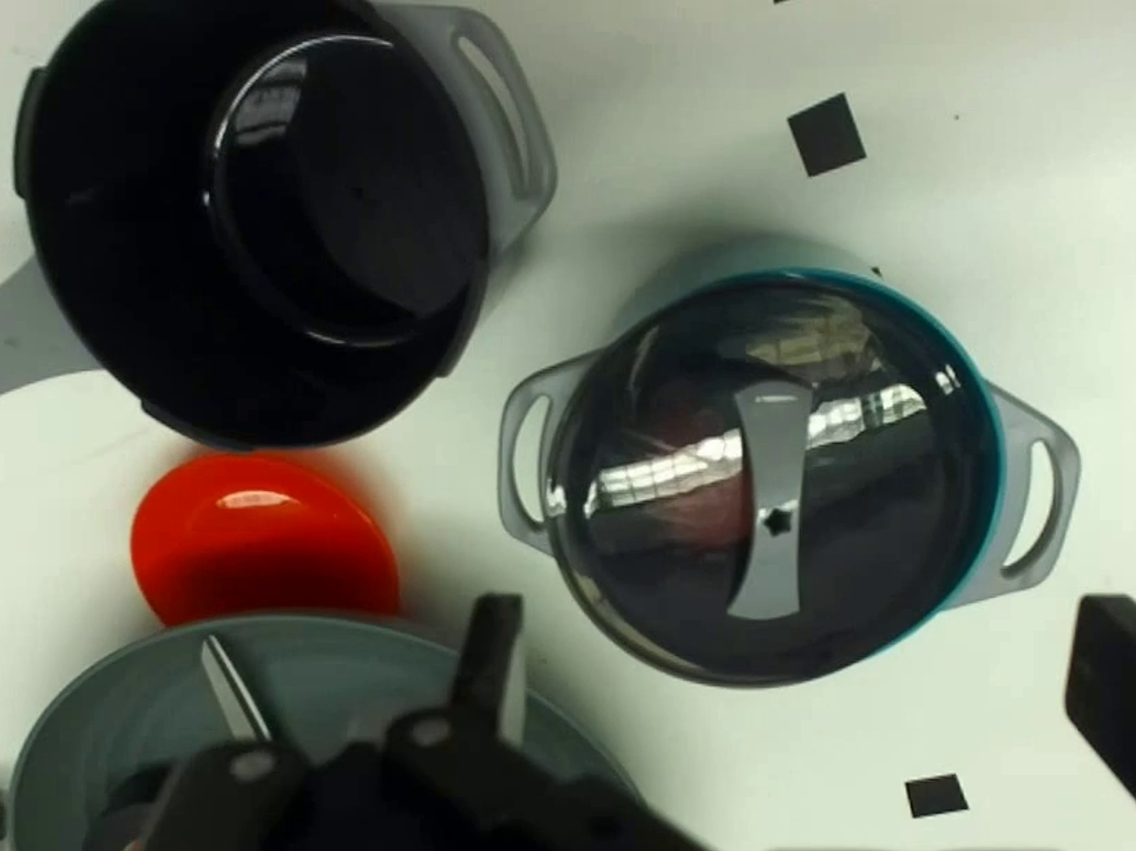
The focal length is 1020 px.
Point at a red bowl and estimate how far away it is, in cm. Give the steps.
Position in the image: (259, 541)
Endpoints: (128, 542), (383, 531)
Span in pixels = sqrt((383 - 128)^2 + (542 - 531)^2) = 255 px
Real span: about 8.9 cm
Distance from the camera = focal length * real span / span in pixels = 1020 * 8.9 / 255 = 35.6 cm
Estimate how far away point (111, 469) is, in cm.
35.7
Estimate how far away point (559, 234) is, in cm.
31.6
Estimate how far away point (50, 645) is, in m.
0.388
